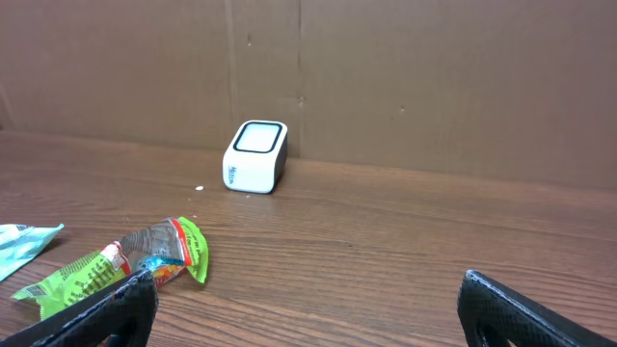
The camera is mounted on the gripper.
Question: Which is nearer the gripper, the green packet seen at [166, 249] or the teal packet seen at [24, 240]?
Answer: green packet

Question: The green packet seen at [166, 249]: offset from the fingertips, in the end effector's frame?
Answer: 15.0 cm left, then 14.1 cm down, then 19.5 cm forward

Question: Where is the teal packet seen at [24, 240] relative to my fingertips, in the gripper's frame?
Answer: 33.6 cm left, then 15.5 cm down, then 22.7 cm forward

